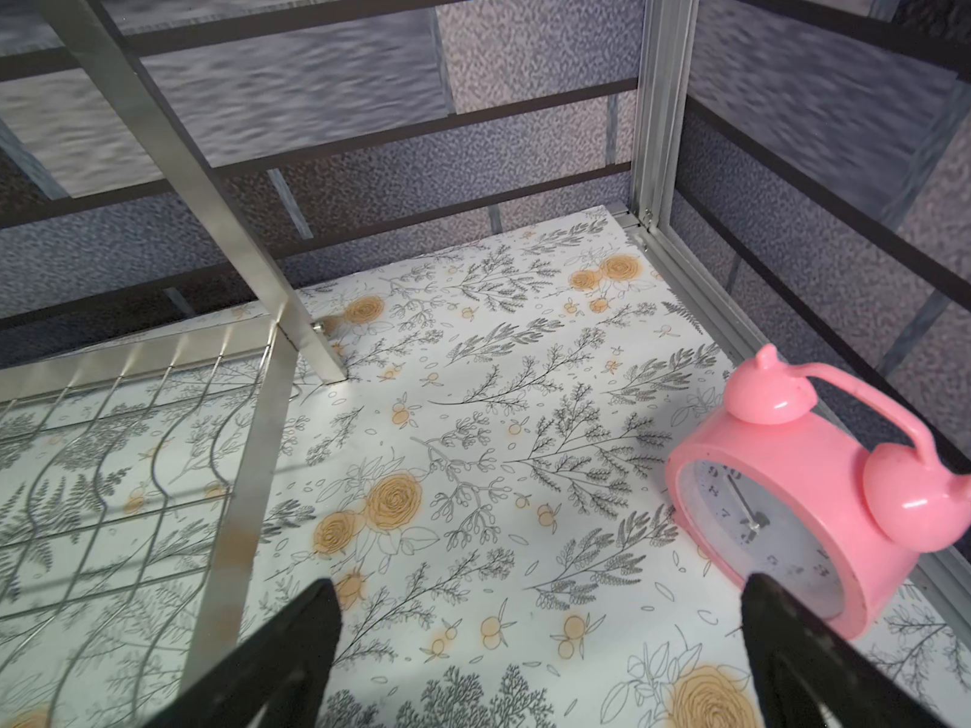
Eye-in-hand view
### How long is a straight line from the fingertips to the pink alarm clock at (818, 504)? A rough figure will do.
Around 126 mm.

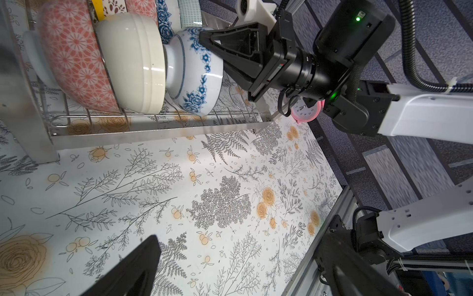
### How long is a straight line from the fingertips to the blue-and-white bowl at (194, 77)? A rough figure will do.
Around 173 mm.

